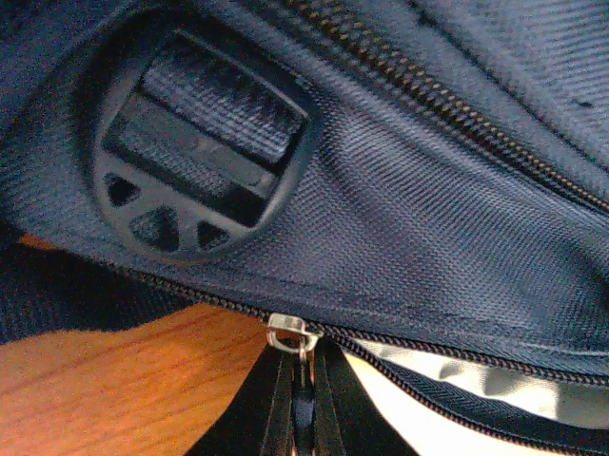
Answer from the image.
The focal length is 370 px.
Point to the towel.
I can't find the towel in this picture.
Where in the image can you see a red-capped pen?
This photo doesn't show any red-capped pen.
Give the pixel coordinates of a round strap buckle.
(201, 161)
